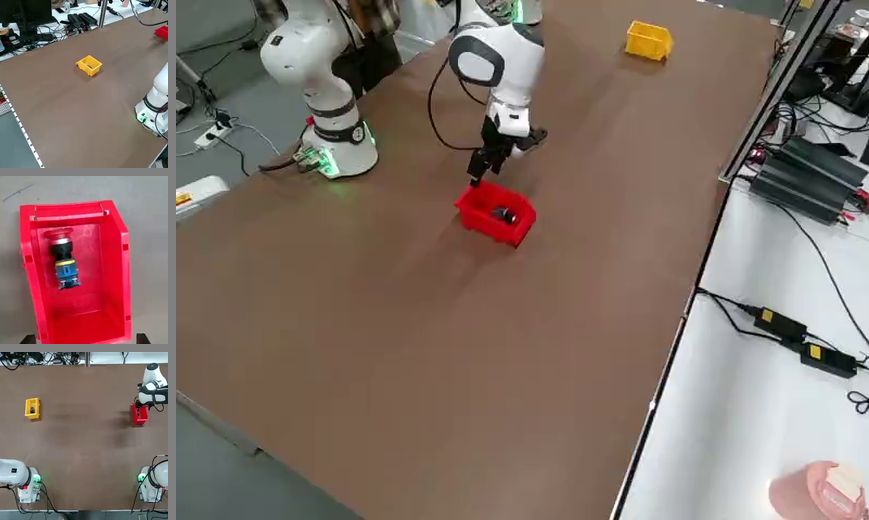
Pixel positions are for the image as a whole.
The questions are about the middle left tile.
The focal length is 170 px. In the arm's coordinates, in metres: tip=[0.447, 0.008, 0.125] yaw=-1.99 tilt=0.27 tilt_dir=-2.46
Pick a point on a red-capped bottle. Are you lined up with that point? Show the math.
Red-capped bottle: pixel (63, 263)
Where the gripper would land: (73, 294)
Error right in the image ≈ -0.014 m
Error up in the image ≈ 0.054 m
Image right, in the arm's axes = (cos(yaw), sin(yaw)) = (cos(-1.99), sin(-1.99)) = (-0.407, -0.913)
Image up, in the arm's axes = (-sin(yaw), cos(yaw)) = (0.913, -0.407)
Move = error right × image right + error up × image up = -0.014 × (-0.407, -0.913) + 0.054 × (0.913, -0.407) = (0.055, -0.009) m
Target = tip + move = (0.447, 0.008) + (0.055, -0.009) = (0.502, -0.001) m
Distance to move = √(0.055² + (-0.009)²) = 0.056 m
Lined up (within 0.02 m)? 0.056 ≥ 0.02, so no
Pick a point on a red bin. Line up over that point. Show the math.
Red bin: pixel (116, 278)
Where the gripper would land: (73, 294)
Error right in the image ≈ 0.048 m
Error up in the image ≈ 0.035 m
Image right, in the arm's axes = (cos(yaw), sin(yaw)) = (cos(-1.99), sin(-1.99)) = (-0.407, -0.913)
Image up, in the arm's axes = (-sin(yaw), cos(yaw)) = (0.913, -0.407)
Move = error right × image right + error up × image up = 0.048 × (-0.407, -0.913) + 0.035 × (0.913, -0.407) = (0.012, -0.058) m
Target = tip + move = (0.447, 0.008) + (0.012, -0.058) = (0.459, -0.050) m
Distance to move = √(0.012² + (-0.058)²) = 0.059 m
Lined up before the move (within 0.02 m)? 0.059 ≥ 0.02, so no
